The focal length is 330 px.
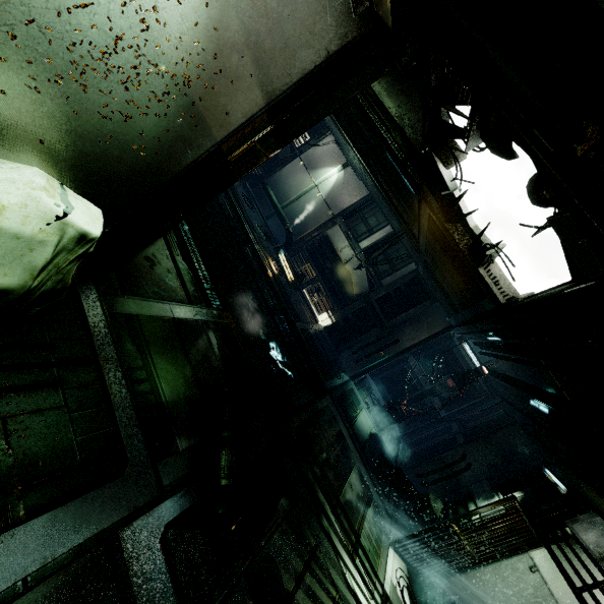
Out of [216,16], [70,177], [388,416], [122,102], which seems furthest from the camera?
[388,416]

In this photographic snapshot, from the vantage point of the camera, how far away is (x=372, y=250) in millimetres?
12988

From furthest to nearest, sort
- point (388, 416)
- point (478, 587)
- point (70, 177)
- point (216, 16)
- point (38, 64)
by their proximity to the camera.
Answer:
point (388, 416) → point (478, 587) → point (70, 177) → point (216, 16) → point (38, 64)

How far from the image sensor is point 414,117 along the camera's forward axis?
13.5 feet

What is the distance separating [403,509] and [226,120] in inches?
445

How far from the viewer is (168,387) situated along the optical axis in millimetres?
4099

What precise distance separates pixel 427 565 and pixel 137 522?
331 inches

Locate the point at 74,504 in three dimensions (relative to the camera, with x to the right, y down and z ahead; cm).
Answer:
(-138, 124, 203)

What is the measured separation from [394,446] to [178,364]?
12.5 meters

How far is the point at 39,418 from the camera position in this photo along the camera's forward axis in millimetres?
2100

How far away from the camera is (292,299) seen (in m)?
11.6

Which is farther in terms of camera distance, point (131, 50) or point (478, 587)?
point (478, 587)

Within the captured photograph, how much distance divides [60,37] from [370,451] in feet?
35.4

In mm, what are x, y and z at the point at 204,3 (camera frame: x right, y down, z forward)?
(-515, -1596, 1705)

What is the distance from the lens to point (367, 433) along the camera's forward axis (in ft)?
35.3

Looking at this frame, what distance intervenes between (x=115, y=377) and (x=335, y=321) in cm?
1064

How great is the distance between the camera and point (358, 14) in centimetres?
213

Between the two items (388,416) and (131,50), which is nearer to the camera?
(131,50)

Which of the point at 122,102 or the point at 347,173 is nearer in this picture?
the point at 122,102

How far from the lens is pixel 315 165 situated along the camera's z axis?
46.5 feet

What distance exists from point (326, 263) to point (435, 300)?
4559 mm

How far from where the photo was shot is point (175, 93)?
6.77ft

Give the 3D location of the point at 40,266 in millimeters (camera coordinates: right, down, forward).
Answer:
(-1522, -206, 1911)
